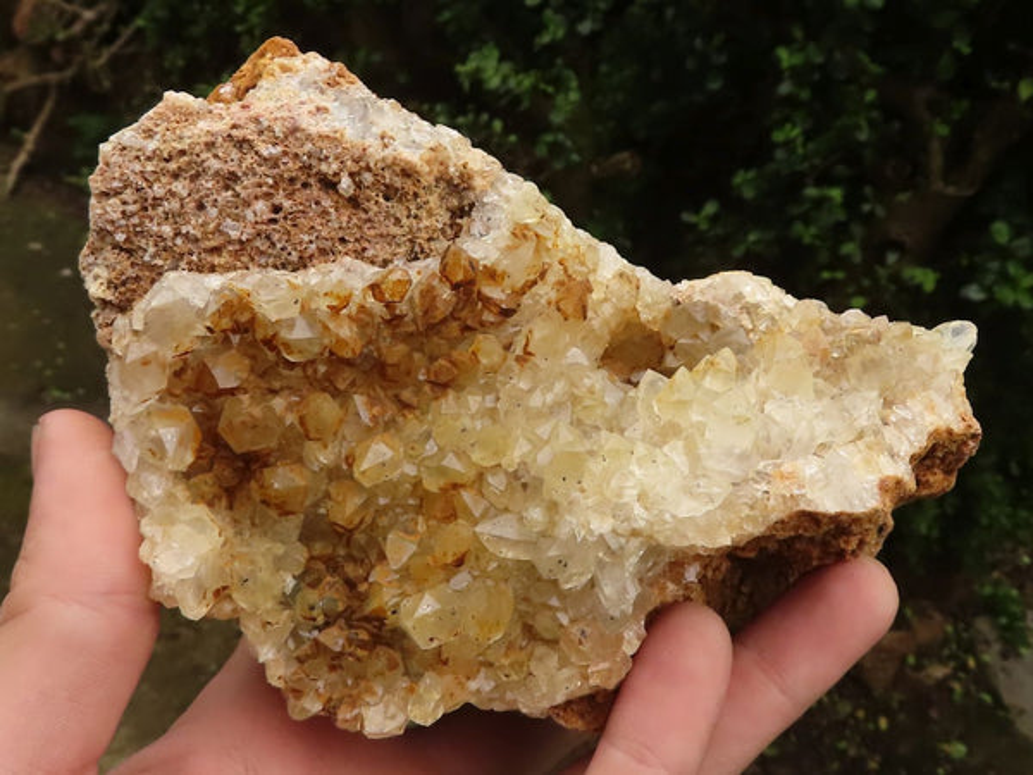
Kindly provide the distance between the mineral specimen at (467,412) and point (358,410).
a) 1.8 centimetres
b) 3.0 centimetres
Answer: a)
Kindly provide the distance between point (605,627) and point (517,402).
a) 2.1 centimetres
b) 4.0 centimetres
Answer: b)
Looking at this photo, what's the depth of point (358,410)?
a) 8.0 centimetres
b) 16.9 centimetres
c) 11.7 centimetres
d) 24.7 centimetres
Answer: d)
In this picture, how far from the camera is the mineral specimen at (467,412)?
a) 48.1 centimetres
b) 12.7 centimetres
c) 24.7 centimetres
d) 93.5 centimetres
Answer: c)
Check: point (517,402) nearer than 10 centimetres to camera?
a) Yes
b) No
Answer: b)
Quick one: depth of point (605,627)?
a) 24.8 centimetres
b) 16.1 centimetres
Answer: a)
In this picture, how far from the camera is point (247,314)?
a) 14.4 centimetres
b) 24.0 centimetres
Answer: b)
